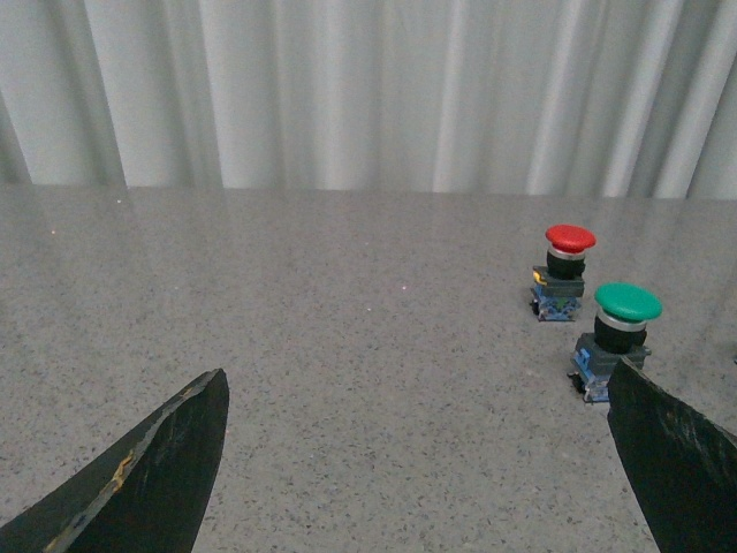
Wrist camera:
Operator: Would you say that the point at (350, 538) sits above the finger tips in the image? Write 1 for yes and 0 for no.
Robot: 0
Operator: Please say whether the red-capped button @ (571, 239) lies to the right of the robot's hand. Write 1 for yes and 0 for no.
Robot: 1
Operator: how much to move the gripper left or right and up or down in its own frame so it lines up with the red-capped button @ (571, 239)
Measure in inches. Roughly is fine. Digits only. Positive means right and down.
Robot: (6, 3)
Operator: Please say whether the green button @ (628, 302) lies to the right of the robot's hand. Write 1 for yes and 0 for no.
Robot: 1
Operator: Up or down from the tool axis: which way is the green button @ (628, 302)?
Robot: down
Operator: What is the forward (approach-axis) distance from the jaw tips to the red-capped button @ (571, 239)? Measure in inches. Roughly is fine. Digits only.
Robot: 10
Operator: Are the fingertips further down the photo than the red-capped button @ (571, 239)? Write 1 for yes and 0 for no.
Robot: 1
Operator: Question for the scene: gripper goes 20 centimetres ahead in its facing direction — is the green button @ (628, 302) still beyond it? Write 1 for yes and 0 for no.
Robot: 0
